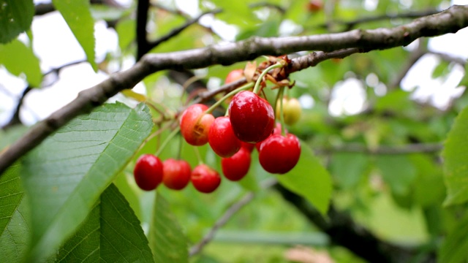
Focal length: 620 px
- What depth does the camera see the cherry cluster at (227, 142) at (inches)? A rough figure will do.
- 10 in.
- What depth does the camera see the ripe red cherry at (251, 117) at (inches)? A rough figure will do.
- 9 in.
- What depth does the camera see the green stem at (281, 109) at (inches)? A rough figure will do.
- 11 in.
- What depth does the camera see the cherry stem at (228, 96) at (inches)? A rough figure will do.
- 10 in.
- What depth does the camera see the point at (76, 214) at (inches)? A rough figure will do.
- 7 in.
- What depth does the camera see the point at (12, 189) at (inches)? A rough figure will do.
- 10 in.
